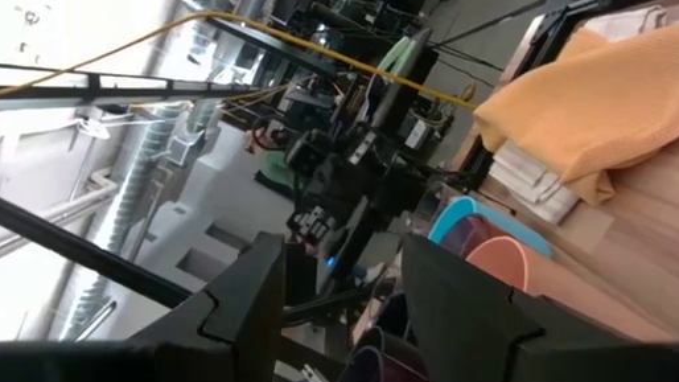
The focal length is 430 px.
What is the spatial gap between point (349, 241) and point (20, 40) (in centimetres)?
259.3

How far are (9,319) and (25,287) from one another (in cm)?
28.5

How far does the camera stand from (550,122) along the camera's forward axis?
533mm

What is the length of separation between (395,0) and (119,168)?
140.40 inches

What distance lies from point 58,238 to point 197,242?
3962 millimetres

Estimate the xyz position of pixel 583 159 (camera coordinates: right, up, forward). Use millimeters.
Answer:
(234, 31, 426)

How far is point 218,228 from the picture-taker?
15.017 ft

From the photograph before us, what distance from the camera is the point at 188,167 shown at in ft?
14.843

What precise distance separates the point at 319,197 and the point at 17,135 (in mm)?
2988

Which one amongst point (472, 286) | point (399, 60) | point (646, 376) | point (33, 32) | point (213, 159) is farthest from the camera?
point (213, 159)

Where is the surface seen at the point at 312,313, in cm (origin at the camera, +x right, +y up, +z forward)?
(-5.0, -22.1, 77.6)

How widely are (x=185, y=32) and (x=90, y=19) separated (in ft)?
3.747

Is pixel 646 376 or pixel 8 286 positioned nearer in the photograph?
pixel 646 376

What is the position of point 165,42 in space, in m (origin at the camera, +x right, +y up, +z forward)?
(-1.616, 1.376, 3.804)

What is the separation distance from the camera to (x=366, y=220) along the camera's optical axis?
1181mm

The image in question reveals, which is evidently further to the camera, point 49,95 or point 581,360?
point 49,95

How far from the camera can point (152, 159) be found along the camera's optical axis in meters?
4.379

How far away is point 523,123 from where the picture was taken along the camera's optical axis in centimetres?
57.3

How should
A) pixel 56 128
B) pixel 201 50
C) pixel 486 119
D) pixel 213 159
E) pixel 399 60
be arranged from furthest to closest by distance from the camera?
pixel 213 159 > pixel 201 50 > pixel 56 128 > pixel 399 60 > pixel 486 119

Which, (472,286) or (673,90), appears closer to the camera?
(472,286)

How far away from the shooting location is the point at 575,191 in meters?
0.451

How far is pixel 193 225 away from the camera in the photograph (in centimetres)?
452.9

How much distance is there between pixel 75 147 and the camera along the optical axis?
3494 mm
